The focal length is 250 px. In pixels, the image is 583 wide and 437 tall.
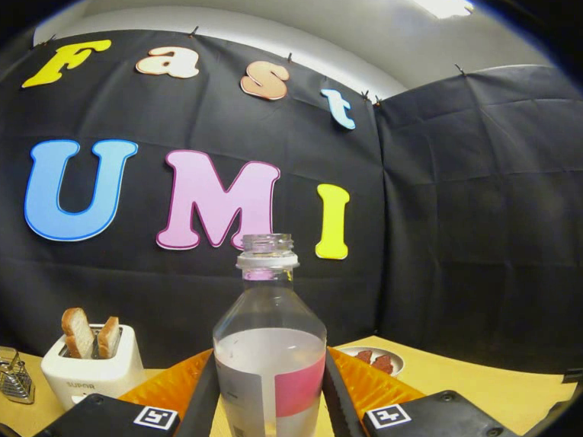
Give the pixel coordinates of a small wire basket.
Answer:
(11, 375)

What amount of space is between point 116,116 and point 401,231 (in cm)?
121.2

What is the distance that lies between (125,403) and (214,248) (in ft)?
1.892

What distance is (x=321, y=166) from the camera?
924 millimetres

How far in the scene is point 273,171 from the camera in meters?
0.777

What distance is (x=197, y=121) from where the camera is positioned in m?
0.659

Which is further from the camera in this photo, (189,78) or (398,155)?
(398,155)

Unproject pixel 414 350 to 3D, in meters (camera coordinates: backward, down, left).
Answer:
(-0.550, 0.412, -0.362)

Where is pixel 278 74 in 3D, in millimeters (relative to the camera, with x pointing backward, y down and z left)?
(-925, -735, 43)

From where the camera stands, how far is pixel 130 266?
1.561ft

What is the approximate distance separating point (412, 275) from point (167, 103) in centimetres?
120.7

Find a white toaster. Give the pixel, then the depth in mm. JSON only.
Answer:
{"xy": [94, 373], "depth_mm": 150}

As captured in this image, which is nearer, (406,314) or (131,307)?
(131,307)

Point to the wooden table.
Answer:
(467, 392)

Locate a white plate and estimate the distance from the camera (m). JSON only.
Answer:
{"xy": [379, 361], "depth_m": 0.480}

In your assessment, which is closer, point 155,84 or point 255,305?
point 255,305

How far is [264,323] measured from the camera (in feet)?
0.345

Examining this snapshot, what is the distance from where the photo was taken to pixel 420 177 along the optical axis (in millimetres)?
1087

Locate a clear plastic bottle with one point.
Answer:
[270,362]

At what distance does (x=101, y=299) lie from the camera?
0.414 metres

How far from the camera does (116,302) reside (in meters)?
0.433

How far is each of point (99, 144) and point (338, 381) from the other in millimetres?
712
